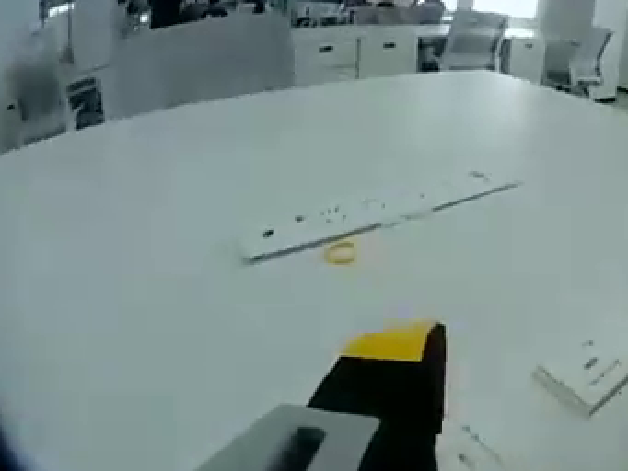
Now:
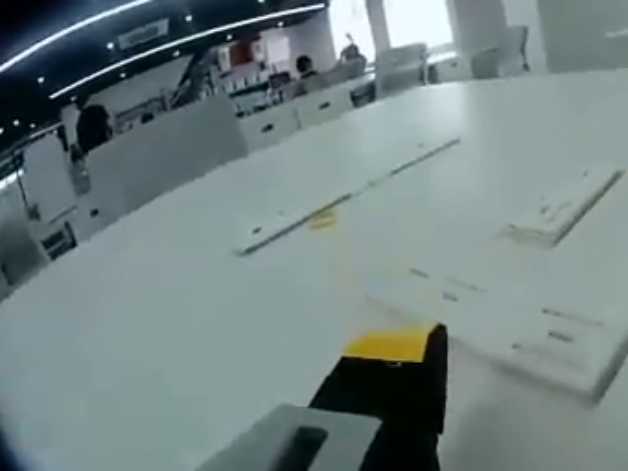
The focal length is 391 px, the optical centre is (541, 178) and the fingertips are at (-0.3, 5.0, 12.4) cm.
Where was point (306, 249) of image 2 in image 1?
[319, 279]
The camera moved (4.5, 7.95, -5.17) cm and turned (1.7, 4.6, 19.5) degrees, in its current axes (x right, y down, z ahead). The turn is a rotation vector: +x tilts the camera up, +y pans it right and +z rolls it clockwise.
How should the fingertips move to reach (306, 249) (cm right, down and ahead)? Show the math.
Match in image 1: (319, 279)
Lens distortion: too large to triangulate
Estimated depth ≈ 27.0 cm
Right of the camera ≈ -18.9 cm
Down from the camera ≈ 5.7 cm
Offset = (right, down, depth) − fingertips = (-18.9, 5.7, 27.0) − (-0.3, 5.0, 12.4) = (-18.6, 0.7, 14.6) cm
Between the fingers? no
